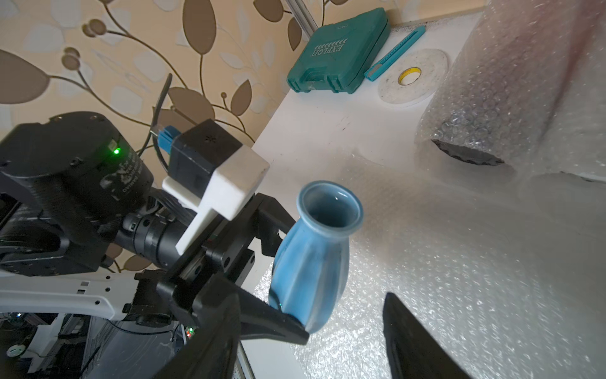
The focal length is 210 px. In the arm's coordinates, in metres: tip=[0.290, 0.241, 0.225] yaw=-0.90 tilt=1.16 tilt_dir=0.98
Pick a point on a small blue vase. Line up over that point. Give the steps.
Small blue vase: pixel (312, 255)
Where the gripper would land: (415, 329)
Offset right in the picture: about -0.007 m
Offset up in the picture: about 0.026 m
Picture right, in the arm's axes = (cos(yaw), sin(yaw)) = (cos(-0.90), sin(-0.90)) = (0.622, -0.783)
Picture up, in the arm's axes = (-sin(yaw), cos(yaw)) = (0.783, 0.622)
Move = offset right * picture right + offset up * picture up = -0.007 * (0.622, -0.783) + 0.026 * (0.783, 0.622) = (0.016, 0.022) m
Goal = tip + move = (0.290, 0.241) + (0.016, 0.022) = (0.306, 0.263) m
Length of the move = sqrt(0.016^2 + 0.022^2) = 0.027 m
Already lined up (within 0.02 m)? 0.027 >= 0.02, so no
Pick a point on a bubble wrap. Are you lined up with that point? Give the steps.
Bubble wrap: pixel (483, 269)
Where the gripper would land: (415, 329)
Offset right in the picture: about 0.081 m
Offset up in the picture: about 0.049 m
Picture right, in the arm's axes = (cos(yaw), sin(yaw)) = (cos(-0.90), sin(-0.90)) = (0.622, -0.783)
Picture up, in the arm's axes = (-sin(yaw), cos(yaw)) = (0.783, 0.622)
Move = offset right * picture right + offset up * picture up = 0.081 * (0.622, -0.783) + 0.049 * (0.783, 0.622) = (0.089, -0.033) m
Goal = tip + move = (0.290, 0.241) + (0.089, -0.033) = (0.379, 0.208) m
Length of the move = sqrt(0.089^2 + (-0.033)^2) = 0.095 m
Lined up (within 0.02 m)? 0.095 >= 0.02, so no
